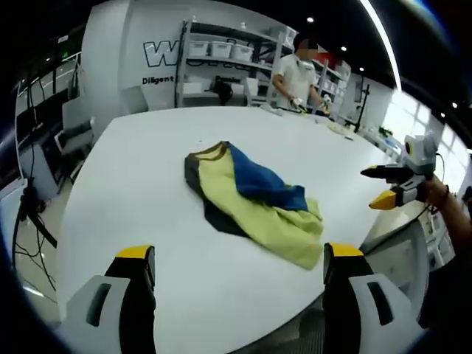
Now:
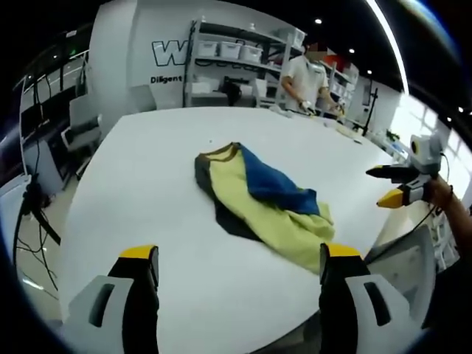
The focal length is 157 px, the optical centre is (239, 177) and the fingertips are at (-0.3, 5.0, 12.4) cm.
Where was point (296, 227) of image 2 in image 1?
[284, 223]
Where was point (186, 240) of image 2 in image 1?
[177, 239]
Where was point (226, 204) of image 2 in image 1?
[214, 202]
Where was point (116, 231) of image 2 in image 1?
[111, 233]
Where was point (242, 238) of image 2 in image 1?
[230, 235]
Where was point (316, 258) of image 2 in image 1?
[304, 253]
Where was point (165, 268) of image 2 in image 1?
[162, 269]
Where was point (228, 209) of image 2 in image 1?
[216, 207]
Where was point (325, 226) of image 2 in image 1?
[313, 222]
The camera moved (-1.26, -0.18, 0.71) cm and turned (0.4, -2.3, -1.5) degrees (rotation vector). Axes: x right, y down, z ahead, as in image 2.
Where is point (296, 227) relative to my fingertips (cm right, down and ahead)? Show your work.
Same point in image 1: (284, 223)
Lens distortion: small
With the camera's turn undone = (284, 223) rotated by (-0.4, 2.3, 1.5) degrees = (290, 226)
Parallax in x = 290 - 296 = -6 px, too small to triangulate
Depth: about 29.7 cm
Right of the camera: about 11.8 cm
Down from the camera: about 10.4 cm
From the fingertips = (right, down, depth) - fingertips = (11.8, 10.4, 29.7) - (-0.3, 5.0, 12.4) = (12.1, 5.4, 17.3) cm
Between the fingers? no
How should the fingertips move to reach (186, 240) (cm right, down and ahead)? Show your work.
Same point in image 1: (177, 239)
Lens distortion: too large to triangulate
Depth: about 25.1 cm
Right of the camera: about -9.5 cm
Down from the camera: about 11.3 cm
From the fingertips = (right, down, depth) - fingertips = (-9.5, 11.3, 25.1) - (-0.3, 5.0, 12.4) = (-9.2, 6.3, 12.7) cm
Between the fingers? no
